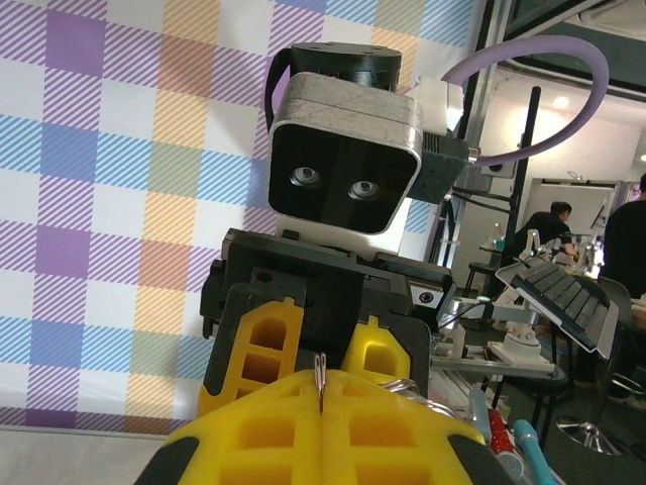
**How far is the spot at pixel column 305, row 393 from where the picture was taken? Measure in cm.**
Maybe 7.9 cm.

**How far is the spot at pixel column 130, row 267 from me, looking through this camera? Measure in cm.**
Roughly 72.4 cm from the viewpoint.

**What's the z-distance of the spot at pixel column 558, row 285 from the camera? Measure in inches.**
Approximately 28.0 in.

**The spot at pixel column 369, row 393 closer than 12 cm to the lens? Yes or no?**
yes

